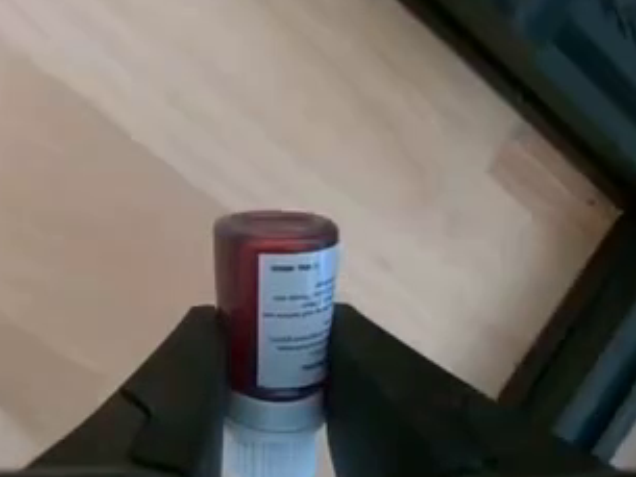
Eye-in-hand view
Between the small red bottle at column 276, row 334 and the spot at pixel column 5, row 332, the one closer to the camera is the small red bottle at column 276, row 334.
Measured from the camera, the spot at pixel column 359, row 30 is 6.0 inches away.
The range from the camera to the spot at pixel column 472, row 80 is 6.4 inches.
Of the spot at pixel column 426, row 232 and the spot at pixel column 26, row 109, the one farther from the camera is the spot at pixel column 426, row 232.
